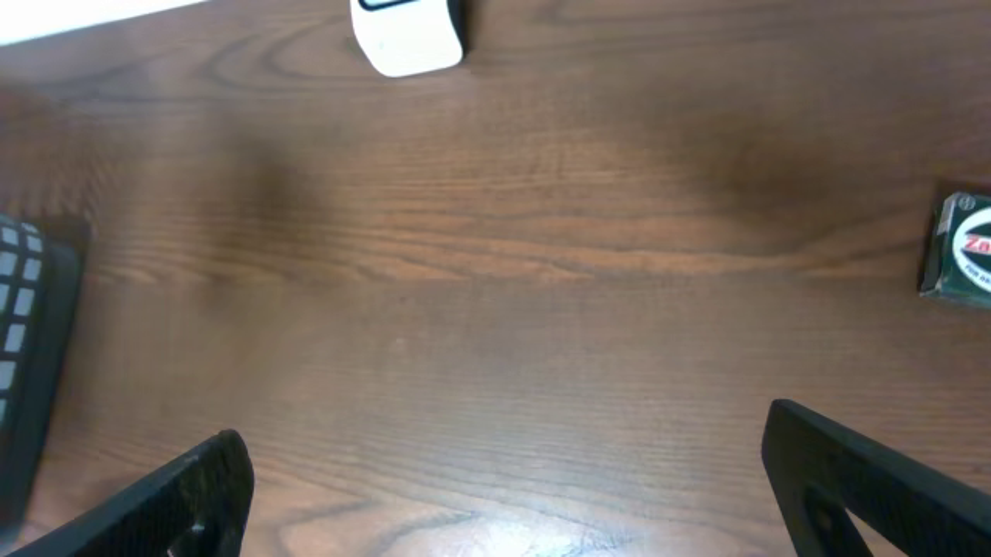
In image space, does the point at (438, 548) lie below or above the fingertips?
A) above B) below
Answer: B) below
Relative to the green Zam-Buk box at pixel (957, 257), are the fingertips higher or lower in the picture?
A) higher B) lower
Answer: B) lower
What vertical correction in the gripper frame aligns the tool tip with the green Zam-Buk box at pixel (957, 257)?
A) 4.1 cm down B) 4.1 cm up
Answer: A) 4.1 cm down
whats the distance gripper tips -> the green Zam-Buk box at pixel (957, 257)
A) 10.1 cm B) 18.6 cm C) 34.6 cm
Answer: C) 34.6 cm
